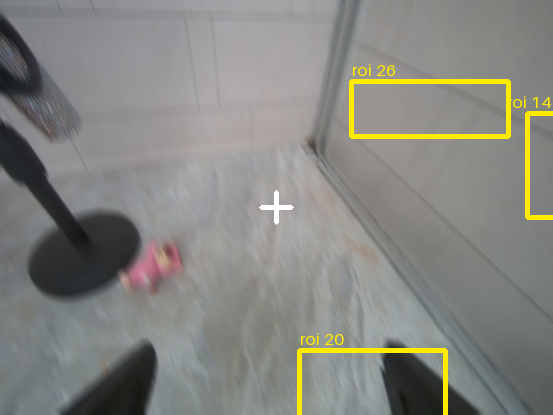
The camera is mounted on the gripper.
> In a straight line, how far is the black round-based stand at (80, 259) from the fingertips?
11 inches.
